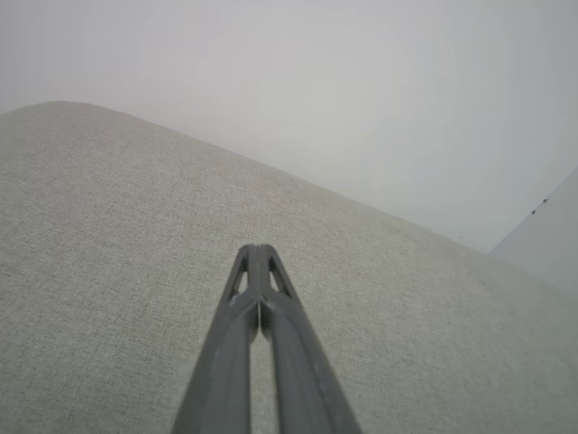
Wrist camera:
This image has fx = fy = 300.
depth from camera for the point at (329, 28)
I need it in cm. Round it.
That's 52 centimeters.
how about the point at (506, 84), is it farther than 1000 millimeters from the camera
No.
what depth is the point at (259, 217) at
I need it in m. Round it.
Estimated at 0.34 meters.
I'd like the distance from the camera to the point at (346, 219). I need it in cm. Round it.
43 centimeters.
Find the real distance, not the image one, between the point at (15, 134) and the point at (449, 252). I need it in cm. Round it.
About 61 centimeters.
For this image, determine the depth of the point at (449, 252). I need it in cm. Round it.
Roughly 49 centimeters from the viewpoint.
